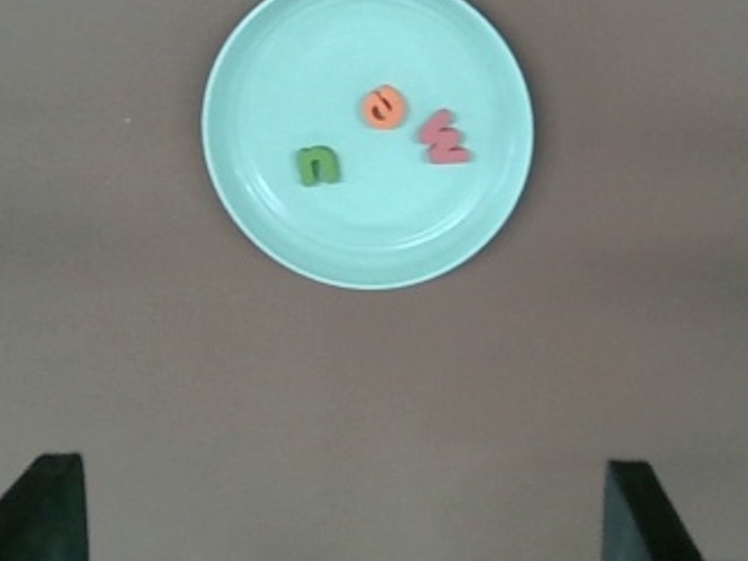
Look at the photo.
Question: How far away from the fingertips is the blue plate at [363, 213] (cm)? Tell me briefly.
Answer: 40.1 centimetres from the fingertips.

